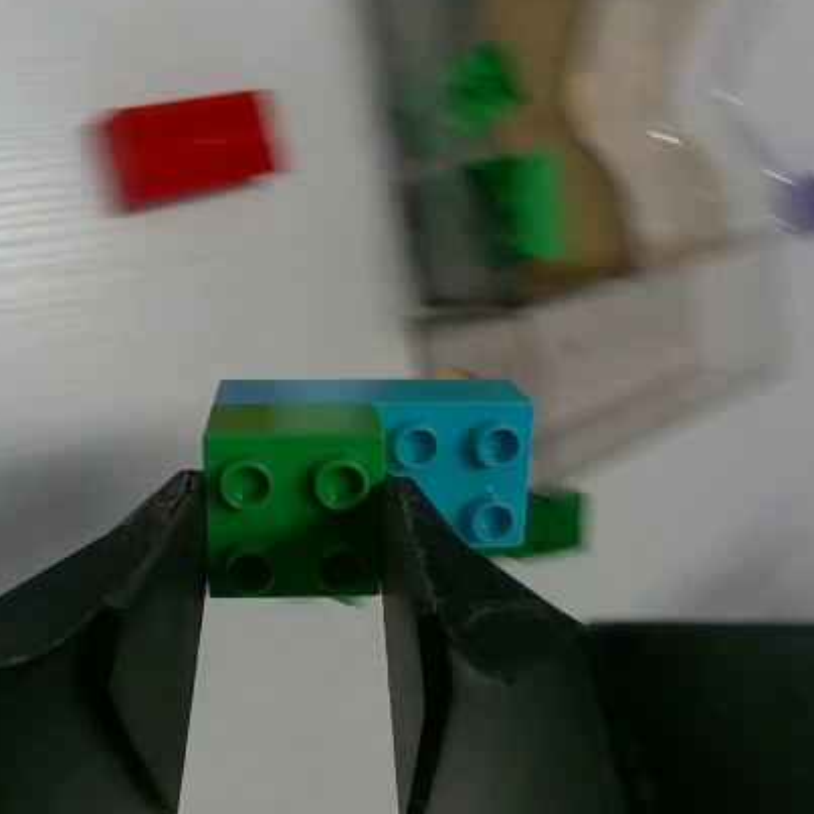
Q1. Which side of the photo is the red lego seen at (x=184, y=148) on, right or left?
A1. left

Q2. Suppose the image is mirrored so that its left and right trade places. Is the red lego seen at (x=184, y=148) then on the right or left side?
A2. right

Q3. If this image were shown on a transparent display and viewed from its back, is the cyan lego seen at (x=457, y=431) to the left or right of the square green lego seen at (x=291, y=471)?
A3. left

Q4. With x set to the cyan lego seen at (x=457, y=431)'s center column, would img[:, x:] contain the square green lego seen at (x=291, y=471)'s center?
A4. no

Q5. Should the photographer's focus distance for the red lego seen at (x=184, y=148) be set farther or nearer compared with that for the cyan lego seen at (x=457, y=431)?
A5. farther

